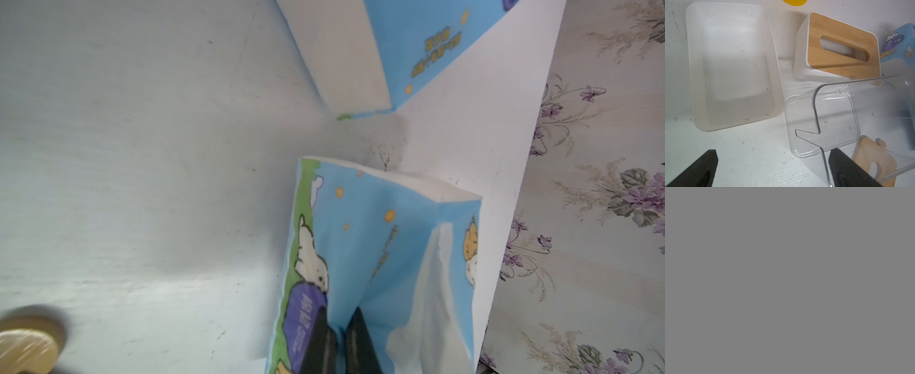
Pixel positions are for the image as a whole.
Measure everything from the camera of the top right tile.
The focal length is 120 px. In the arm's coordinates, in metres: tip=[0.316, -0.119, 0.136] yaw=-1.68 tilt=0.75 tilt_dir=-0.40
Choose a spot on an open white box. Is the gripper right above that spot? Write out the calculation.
Open white box: pixel (731, 65)
Where the gripper would land: (756, 134)
Gap right in the picture ≈ -0.053 m
Gap up in the picture ≈ 0.121 m
Picture right, in the arm's axes = (cos(yaw), sin(yaw)) = (cos(-1.68), sin(-1.68)) = (-0.109, -0.994)
Picture up, in the arm's axes = (-sin(yaw), cos(yaw)) = (0.994, -0.109)
Move = gap right × picture right + gap up × picture up = -0.053 × (-0.109, -0.994) + 0.121 × (0.994, -0.109) = (0.126, 0.039) m
Goal = tip + move = (0.316, -0.119) + (0.126, 0.039) = (0.442, -0.080) m
Distance to move = √(0.126² + 0.039²) = 0.132 m
Lined up (within 0.02 m)? 0.132 ≥ 0.02, so no
